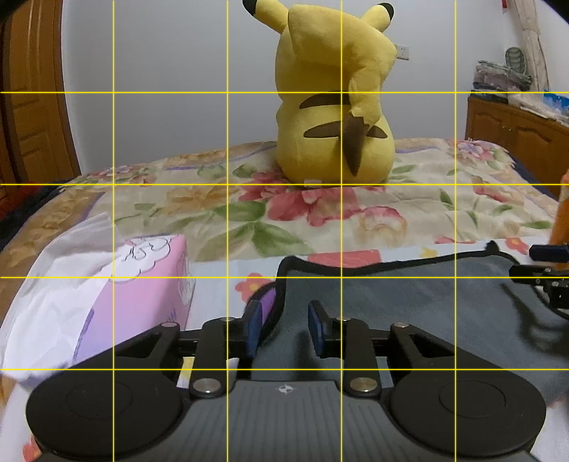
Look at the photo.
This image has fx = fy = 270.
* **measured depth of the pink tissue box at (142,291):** 14.6 cm
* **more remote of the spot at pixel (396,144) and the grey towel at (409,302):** The spot at pixel (396,144)
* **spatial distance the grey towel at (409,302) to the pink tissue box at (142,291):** 19.6 cm
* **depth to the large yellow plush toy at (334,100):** 39.3 cm
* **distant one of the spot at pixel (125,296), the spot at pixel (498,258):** The spot at pixel (498,258)
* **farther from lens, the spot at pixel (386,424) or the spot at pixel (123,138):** The spot at pixel (123,138)
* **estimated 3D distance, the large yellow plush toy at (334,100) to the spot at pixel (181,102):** 114.4 cm
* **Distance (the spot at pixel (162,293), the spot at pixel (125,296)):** 2.5 cm
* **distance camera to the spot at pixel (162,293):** 15.2 cm
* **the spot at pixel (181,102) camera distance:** 118.0 cm
